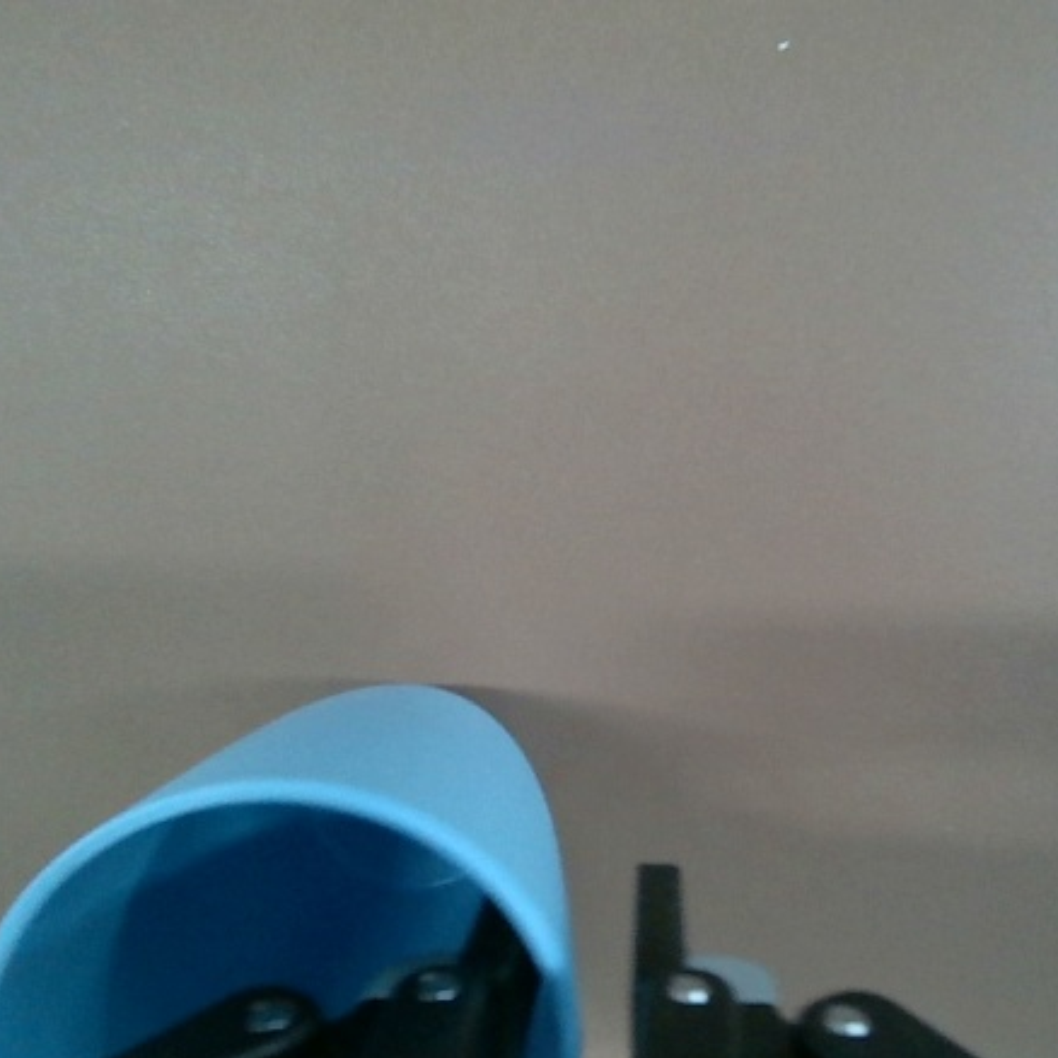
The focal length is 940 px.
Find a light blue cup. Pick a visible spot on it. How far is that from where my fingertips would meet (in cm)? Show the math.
Where the fingertips would meet: at (594, 923), depth ≈ 16.4 cm
Light blue cup: at (329, 856), depth ≈ 22.6 cm
Forward = object depth - fingertip depth = 22.6 - 16.4 = 6.2 cm
Right of the fingertips ≈ -6.8 cm
Down from the fingertips ≈ 0.6 cm
Total distance = sqrt(forward^2 + right^2 + down^2) = sqrt(6.2^2 + (-6.8)^2 + 0.6^2) = 9.2 cm
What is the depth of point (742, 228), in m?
0.207
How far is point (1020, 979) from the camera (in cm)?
23.3
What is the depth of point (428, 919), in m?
0.222
